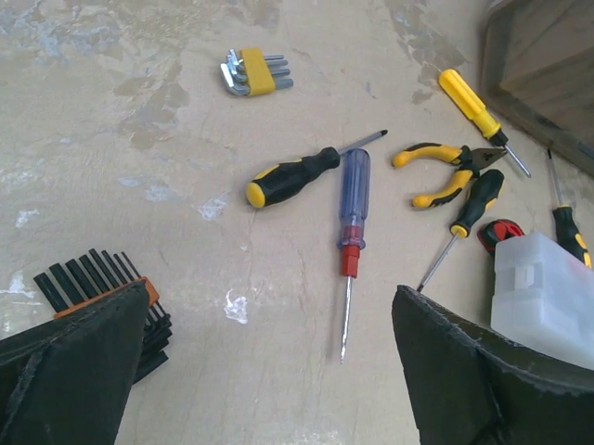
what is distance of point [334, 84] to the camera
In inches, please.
Roughly 13.8 in.

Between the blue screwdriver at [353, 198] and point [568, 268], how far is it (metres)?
Just about 0.195 m.

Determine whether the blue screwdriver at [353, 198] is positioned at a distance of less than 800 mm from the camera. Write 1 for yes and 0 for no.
1

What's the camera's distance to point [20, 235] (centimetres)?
21.6 cm.

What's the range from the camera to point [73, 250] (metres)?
Roughly 0.226 m from the viewpoint.

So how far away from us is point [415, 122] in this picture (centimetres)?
Looks like 38.7 cm.

